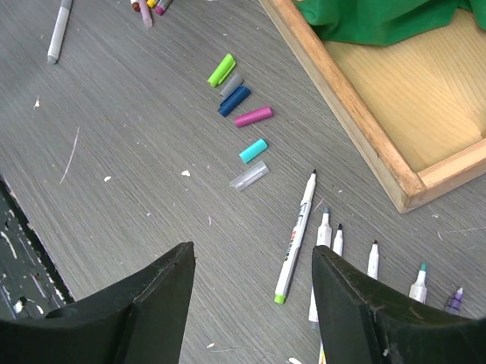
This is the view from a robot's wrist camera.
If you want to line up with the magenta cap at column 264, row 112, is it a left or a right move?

right

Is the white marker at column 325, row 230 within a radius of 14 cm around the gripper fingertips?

no

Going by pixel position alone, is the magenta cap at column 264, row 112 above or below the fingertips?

above

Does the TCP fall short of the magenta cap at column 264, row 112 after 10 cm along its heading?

yes

